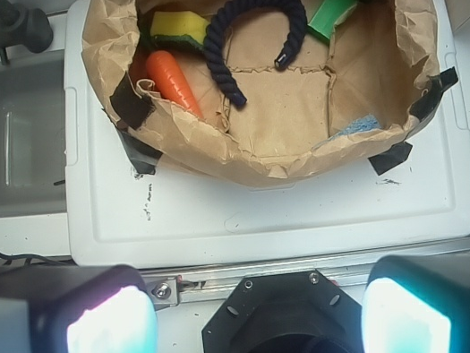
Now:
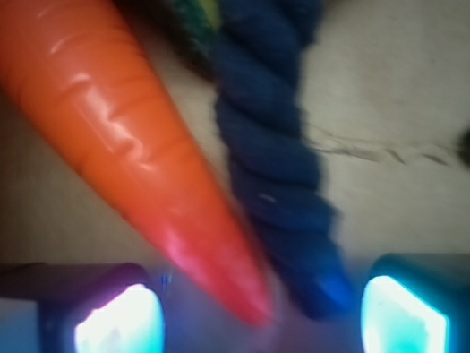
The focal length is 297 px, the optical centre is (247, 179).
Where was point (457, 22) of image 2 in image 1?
[273, 32]
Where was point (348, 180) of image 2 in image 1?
[244, 78]
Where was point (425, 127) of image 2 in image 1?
[263, 62]
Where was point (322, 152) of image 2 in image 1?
[236, 72]
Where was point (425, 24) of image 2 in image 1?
[263, 35]
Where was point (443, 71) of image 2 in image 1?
[268, 47]
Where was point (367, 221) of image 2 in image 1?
[250, 88]
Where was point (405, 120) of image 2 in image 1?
[258, 61]
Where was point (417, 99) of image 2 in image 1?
[261, 55]
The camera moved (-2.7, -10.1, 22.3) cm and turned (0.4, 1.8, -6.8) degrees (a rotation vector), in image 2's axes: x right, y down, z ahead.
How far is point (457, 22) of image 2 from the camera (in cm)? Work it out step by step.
Same point in image 1: (273, 32)
Lens distortion: too large to triangulate
Depth by eye ≈ 8.1 cm
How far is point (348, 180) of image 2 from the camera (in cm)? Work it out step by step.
Same point in image 1: (244, 78)
Lens distortion: small
Corrected for the turn = (244, 78) rotated by (-0.4, -1.8, 6.8) degrees = (247, 80)
Disparity in x = 247 - 348 = -101 px
Pixels from centre = 247 - 247 = 0 px
Depth = (focal length * move right - pixels from centre * move ahead) / disparity = (297 * (-2.7) - 0 * 22.3) / (-101) = (-801.9 - 0) / (-101) = -801.9 / (-101) = 7.9 cm
